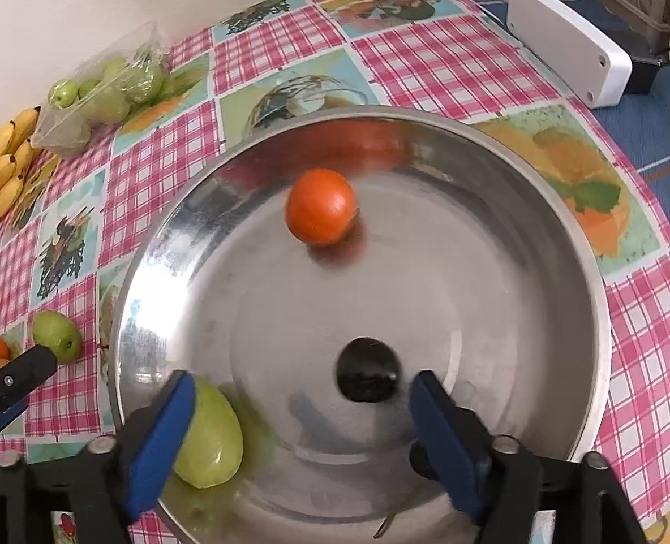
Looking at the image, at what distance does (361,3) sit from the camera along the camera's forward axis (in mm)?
275

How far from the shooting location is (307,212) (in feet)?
0.519

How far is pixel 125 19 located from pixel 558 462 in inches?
21.48

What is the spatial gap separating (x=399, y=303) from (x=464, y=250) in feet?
0.135

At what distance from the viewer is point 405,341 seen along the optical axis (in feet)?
0.506

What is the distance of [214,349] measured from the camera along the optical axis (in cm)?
17.5

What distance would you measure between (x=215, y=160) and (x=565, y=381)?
0.205 m

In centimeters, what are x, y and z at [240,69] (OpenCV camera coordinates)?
(-8.1, -18.5, 26.7)

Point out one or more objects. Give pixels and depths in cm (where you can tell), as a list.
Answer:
- dark plum [368, 368]: 13.2 cm
- steel bowl [596, 349]
- white box [568, 48]
- orange [320, 205]: 15.6 cm

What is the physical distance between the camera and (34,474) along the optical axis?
49mm

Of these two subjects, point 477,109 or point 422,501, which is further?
point 477,109

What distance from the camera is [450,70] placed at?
211mm

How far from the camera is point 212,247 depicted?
193 mm

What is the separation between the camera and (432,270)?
163 mm

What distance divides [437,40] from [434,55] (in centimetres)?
2.4

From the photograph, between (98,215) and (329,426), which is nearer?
(329,426)

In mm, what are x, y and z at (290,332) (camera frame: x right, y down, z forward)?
(-22, 30, 169)

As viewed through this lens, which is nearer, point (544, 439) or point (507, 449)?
point (507, 449)
